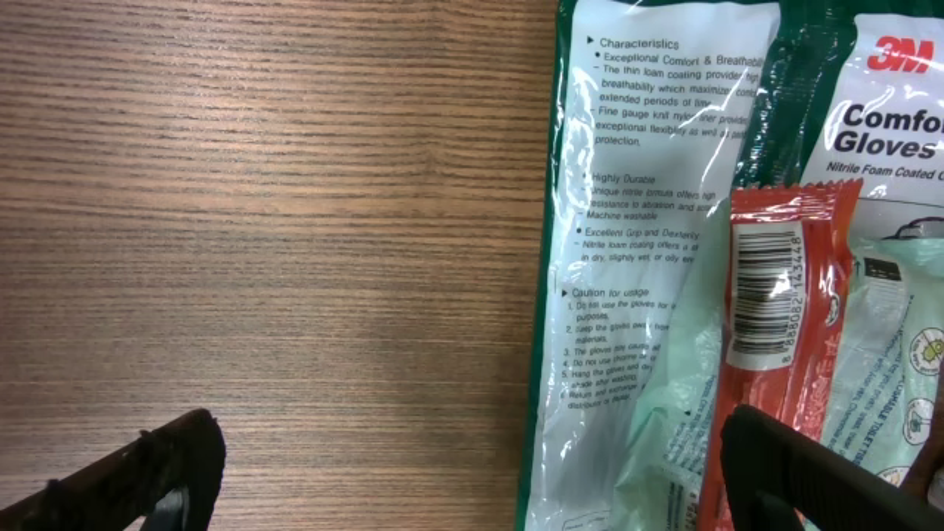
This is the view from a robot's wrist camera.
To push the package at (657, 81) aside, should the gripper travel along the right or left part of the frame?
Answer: right
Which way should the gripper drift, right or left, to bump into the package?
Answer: right
